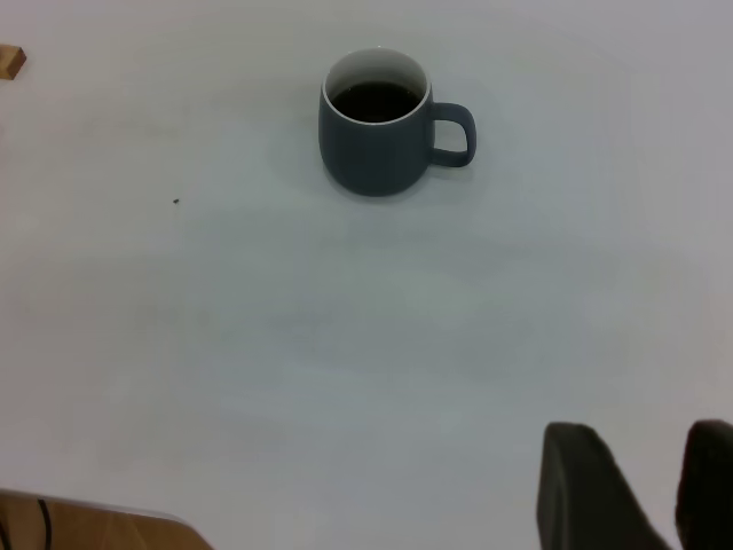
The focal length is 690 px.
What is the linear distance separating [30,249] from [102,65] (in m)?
0.194

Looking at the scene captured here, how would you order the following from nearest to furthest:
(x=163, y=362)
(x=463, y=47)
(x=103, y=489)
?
(x=103, y=489), (x=163, y=362), (x=463, y=47)

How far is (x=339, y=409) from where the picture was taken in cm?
47.9

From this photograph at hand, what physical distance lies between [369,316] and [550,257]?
149 millimetres

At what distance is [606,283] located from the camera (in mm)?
528

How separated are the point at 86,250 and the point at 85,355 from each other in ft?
0.291

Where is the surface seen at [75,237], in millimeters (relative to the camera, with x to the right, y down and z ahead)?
(-221, -33, 544)

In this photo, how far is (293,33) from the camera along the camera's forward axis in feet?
2.141

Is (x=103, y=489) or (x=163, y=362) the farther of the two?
(x=163, y=362)

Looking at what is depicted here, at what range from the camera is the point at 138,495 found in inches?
17.74

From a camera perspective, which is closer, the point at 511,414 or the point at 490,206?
the point at 511,414

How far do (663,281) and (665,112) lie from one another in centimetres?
17.1

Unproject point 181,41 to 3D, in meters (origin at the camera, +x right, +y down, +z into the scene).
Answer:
(-0.164, -0.220, 0.647)

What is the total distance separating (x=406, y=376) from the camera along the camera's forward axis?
491mm

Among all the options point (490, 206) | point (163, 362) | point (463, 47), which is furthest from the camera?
point (463, 47)

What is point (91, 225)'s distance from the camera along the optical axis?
550 mm

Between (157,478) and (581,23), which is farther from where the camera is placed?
(581,23)

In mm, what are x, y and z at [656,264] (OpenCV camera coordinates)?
(227, -13, 537)

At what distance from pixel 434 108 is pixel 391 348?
0.599ft

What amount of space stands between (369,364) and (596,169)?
25.7cm

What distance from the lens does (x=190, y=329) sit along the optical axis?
50.7cm

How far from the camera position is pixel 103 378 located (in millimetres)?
489

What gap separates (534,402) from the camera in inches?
18.99
